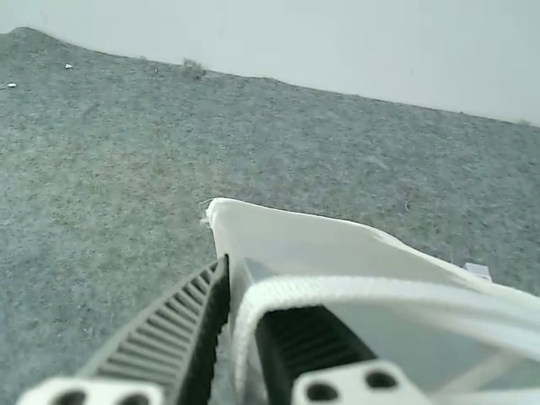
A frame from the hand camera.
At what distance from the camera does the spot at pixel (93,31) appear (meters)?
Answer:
I'd say 0.555 meters.
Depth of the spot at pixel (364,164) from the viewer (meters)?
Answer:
Approximately 0.387 meters.
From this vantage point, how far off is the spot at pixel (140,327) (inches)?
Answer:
Maybe 3.6 inches.
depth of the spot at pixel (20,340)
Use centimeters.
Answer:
24.0 centimeters or so.
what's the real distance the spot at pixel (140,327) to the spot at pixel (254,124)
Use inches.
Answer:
Around 13.9 inches.
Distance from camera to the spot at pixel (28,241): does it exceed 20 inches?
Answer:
Nope
